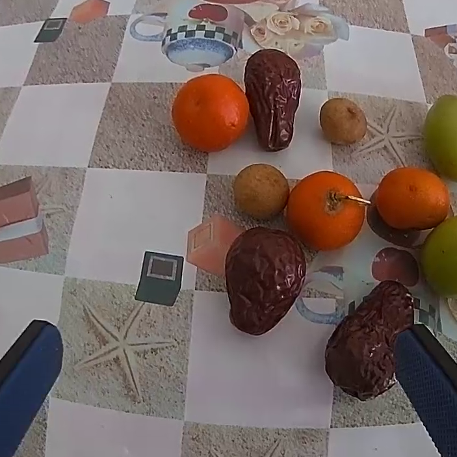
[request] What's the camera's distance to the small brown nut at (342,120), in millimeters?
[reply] about 197 mm
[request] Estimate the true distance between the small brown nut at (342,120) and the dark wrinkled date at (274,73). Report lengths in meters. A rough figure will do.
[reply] about 0.04 m
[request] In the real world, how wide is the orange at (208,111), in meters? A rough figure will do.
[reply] about 0.04 m
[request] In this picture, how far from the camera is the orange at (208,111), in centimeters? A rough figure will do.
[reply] about 19 cm
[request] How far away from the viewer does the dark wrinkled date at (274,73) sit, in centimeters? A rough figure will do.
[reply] about 20 cm
